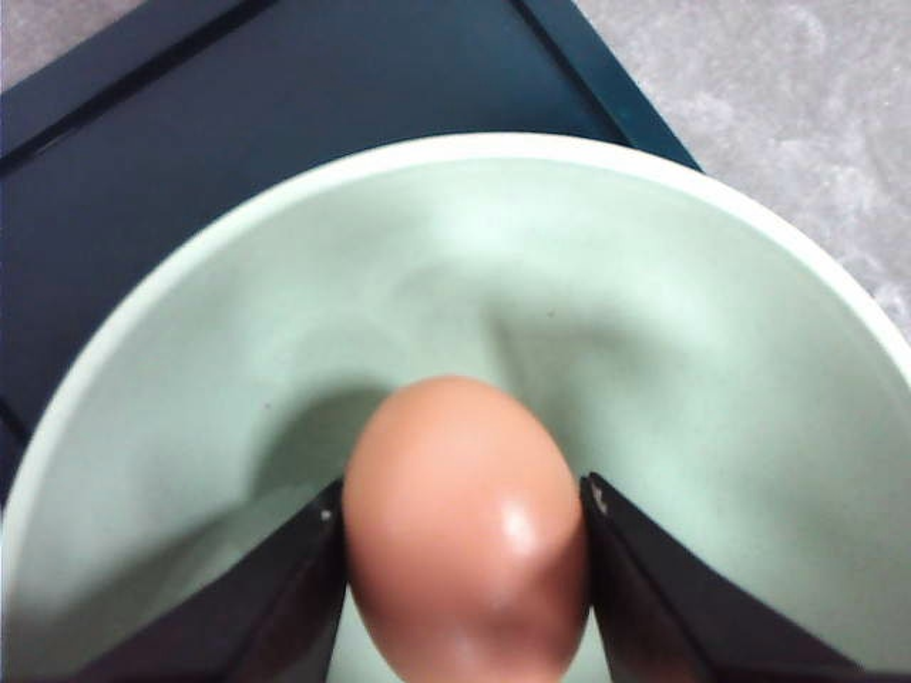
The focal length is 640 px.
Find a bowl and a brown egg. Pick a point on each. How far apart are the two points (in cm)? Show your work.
Bowl: pixel (703, 362), depth ≈ 12.4 cm
Brown egg: pixel (463, 508), depth ≈ 10.0 cm
Difference in the image plane ≈ 5.1 cm
Depth difference = 12.4 − 10.0 = 2.4 cm
Straight-line distance = √(difference in the image plane² + depth difference²) = √(5.1² + 2.4²) = 5.6 cm
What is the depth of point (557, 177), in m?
0.098
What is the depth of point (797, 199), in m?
0.156
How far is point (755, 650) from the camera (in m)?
0.072
